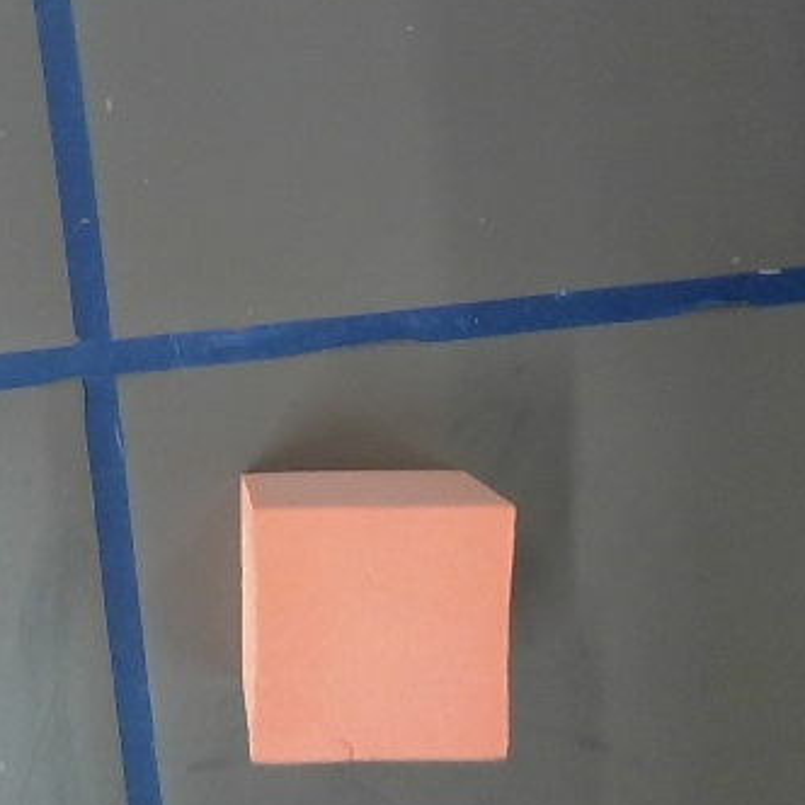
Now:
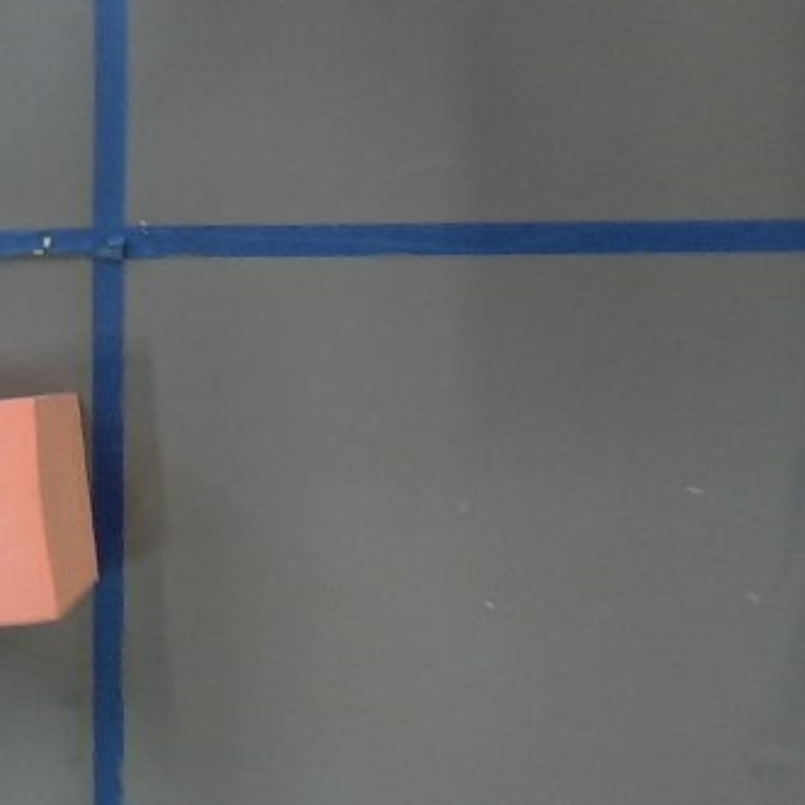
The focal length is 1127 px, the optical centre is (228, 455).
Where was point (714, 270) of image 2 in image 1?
out of view
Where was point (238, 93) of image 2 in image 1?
out of view
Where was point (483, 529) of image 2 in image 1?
out of view
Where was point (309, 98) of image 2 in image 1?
out of view
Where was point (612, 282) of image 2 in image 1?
out of view
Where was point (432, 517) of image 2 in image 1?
out of view
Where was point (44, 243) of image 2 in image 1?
out of view
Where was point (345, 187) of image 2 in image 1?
out of view
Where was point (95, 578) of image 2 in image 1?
out of view
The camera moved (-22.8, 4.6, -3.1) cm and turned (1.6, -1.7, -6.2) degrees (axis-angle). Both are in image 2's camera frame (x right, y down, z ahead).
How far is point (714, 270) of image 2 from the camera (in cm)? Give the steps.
Match in image 1: out of view, so can't triangulate
Estimated depth: about 34.1 cm
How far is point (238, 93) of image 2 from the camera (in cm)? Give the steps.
Match in image 1: out of view, so can't triangulate
Estimated depth: about 34.2 cm
